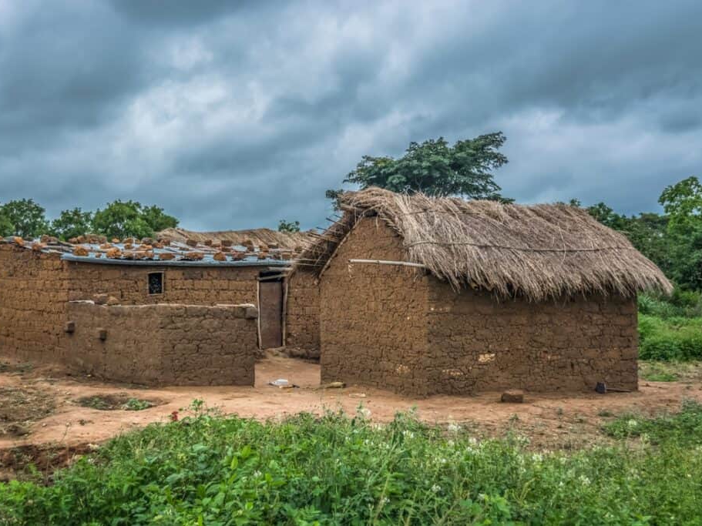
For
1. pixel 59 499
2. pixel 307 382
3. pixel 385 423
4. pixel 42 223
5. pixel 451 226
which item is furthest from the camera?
pixel 42 223

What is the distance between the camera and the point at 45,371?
12.5 metres

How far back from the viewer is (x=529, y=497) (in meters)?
4.56

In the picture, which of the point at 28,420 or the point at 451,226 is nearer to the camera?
the point at 28,420

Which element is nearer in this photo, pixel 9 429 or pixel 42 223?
pixel 9 429

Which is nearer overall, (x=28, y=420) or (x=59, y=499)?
(x=59, y=499)

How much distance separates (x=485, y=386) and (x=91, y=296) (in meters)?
7.52

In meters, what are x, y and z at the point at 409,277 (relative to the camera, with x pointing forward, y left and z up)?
(10.40, -0.82, -0.21)

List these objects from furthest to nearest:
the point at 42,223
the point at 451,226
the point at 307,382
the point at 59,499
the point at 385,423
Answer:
the point at 42,223
the point at 307,382
the point at 451,226
the point at 385,423
the point at 59,499

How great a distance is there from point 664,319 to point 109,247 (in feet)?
49.9

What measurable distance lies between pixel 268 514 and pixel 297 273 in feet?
39.4

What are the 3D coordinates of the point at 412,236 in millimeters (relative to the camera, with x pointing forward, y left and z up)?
(10174, -845, 370)

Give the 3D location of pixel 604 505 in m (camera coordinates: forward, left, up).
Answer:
(4.42, -1.50, -1.44)

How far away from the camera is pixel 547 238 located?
37.3 feet

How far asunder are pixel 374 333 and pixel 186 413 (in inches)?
143

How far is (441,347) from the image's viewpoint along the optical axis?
10135 mm

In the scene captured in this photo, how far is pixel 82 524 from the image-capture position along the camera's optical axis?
453 cm

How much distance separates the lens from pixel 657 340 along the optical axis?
53.8 ft

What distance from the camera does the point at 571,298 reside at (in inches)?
435

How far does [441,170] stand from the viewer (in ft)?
86.8

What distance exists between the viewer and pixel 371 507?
3991mm

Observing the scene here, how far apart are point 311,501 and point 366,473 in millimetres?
361

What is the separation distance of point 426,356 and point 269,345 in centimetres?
801
